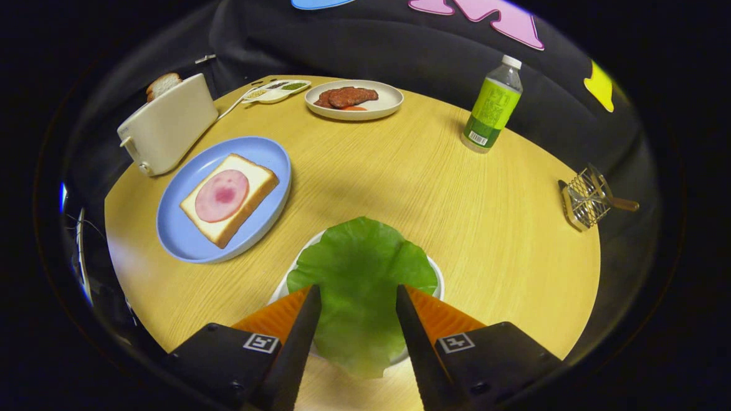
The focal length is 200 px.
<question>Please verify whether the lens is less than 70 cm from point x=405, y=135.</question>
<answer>Yes</answer>
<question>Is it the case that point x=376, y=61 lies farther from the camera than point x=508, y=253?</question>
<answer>Yes</answer>
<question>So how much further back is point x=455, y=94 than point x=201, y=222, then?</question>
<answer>Approx. 25.3 cm</answer>
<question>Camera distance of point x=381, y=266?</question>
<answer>Approx. 16.5 cm</answer>
